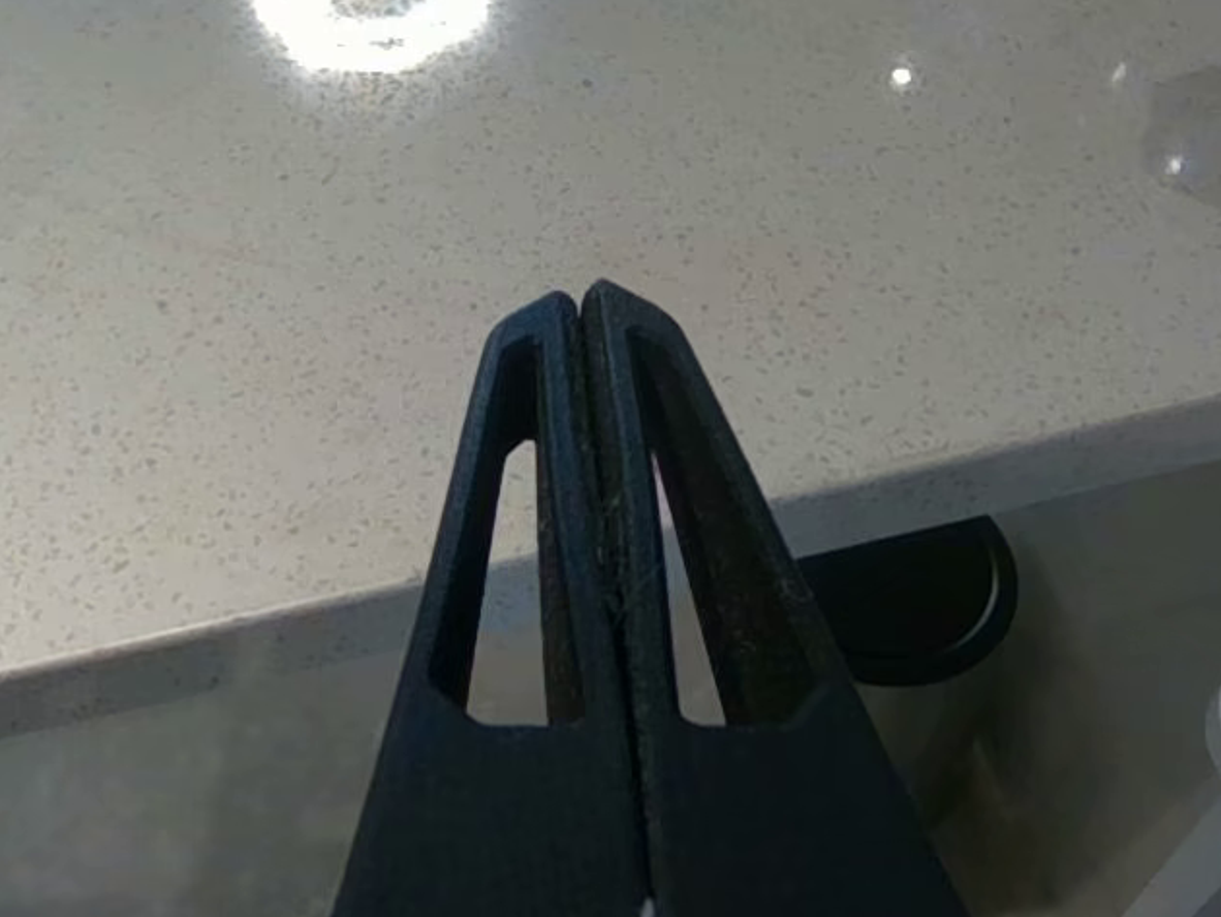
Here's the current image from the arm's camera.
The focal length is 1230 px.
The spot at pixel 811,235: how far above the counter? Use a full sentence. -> The spot at pixel 811,235 is 0 mm above the counter.
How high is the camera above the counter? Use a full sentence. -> The camera is 303 mm above the counter.
